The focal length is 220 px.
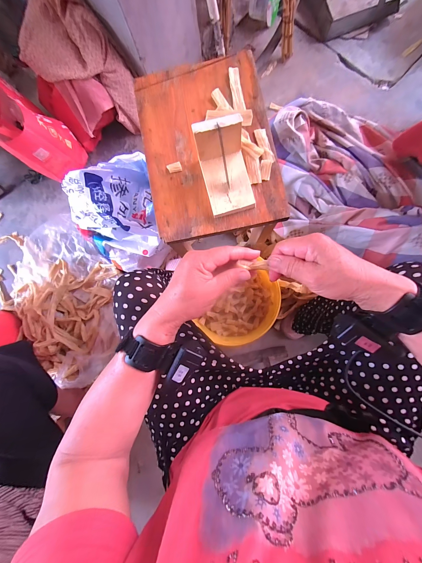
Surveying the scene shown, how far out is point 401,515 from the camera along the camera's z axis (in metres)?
0.150

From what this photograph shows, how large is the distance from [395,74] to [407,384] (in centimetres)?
110.3

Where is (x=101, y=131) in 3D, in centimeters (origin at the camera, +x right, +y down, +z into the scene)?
(-42.1, -57.6, 86.1)

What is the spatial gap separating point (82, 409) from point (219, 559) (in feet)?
0.667

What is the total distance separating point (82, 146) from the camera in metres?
0.839

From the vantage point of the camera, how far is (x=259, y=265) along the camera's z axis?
27.2 cm

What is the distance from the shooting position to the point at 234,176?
1.288 feet

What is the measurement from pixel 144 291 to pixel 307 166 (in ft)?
1.949

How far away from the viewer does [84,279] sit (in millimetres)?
776

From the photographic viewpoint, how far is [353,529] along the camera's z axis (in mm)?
149

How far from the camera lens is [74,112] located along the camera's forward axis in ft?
2.448

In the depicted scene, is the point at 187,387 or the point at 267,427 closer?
the point at 267,427

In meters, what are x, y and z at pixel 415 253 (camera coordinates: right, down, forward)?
(0.510, -0.070, 0.558)

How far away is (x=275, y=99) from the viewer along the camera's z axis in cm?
84.9

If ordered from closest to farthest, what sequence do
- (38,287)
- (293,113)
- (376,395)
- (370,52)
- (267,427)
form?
(267,427)
(376,395)
(293,113)
(38,287)
(370,52)

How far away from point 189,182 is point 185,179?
1.1 centimetres

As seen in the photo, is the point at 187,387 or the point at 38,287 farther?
the point at 38,287

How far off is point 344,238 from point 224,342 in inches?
17.09

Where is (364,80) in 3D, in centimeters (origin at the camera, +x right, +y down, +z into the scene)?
(56.6, -74.0, 82.7)

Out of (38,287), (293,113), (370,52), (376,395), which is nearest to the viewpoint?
(376,395)

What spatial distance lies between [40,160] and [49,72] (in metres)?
0.244

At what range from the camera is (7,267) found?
86.1 cm

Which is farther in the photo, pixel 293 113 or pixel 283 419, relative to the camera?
pixel 293 113
